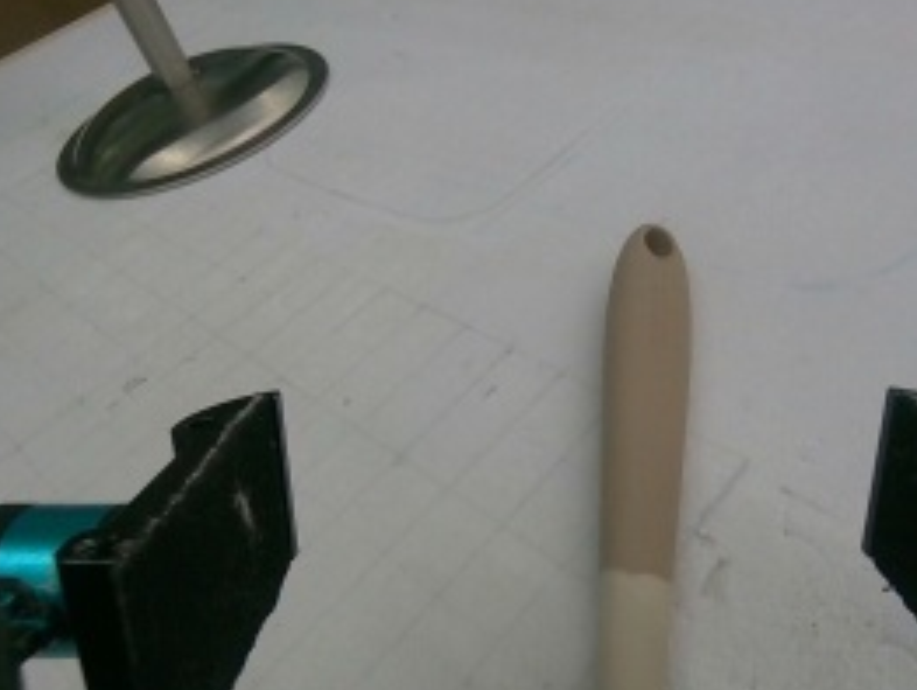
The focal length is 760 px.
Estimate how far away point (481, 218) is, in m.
0.28
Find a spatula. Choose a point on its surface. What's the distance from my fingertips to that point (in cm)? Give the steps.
Where the fingertips would meet: pixel (560, 449), depth ≈ 11.2 cm
Spatula: pixel (642, 513), depth ≈ 17.1 cm
Forward = object depth - fingertip depth = 17.1 - 11.2 = 5.9 cm
Right of the fingertips ≈ 2.3 cm
Down from the fingertips ≈ 1.8 cm
Total distance = sqrt(forward^2 + right^2 + down^2) = sqrt(5.9^2 + 2.3^2 + 1.8^2) = 6.6 cm
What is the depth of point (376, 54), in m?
0.40
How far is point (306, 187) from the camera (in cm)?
32.0
